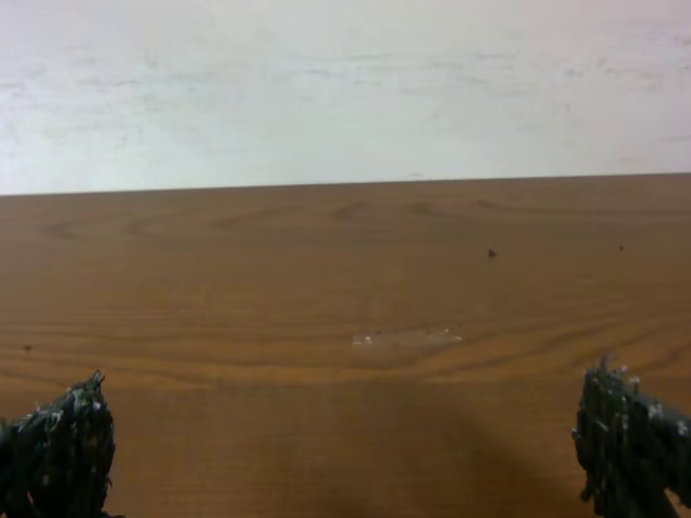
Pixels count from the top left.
**Range to point x=233, y=386 (centimetres)?**
31.8

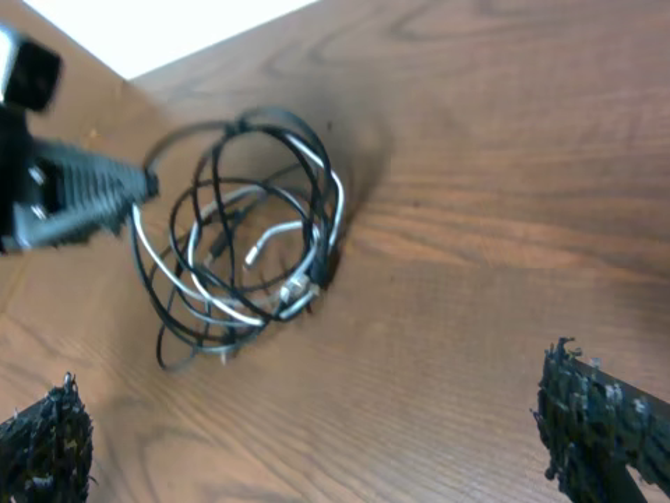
**Range to point x=426, y=270 (centimetres)?**
32.4

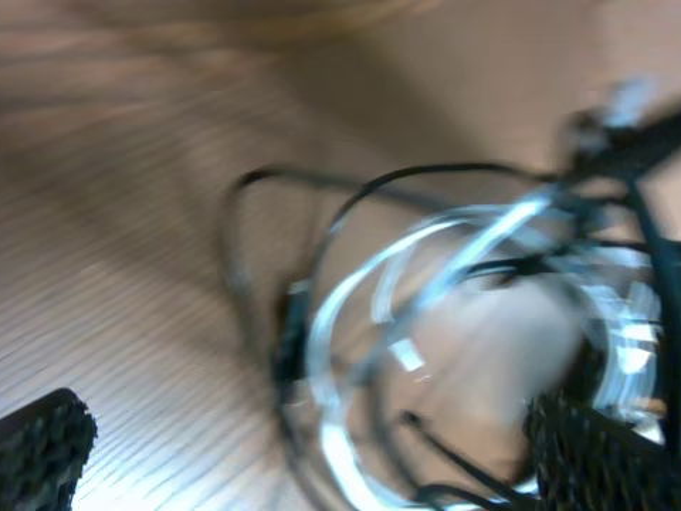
**Range to point x=119, y=189 (centimetres)?**
19.2

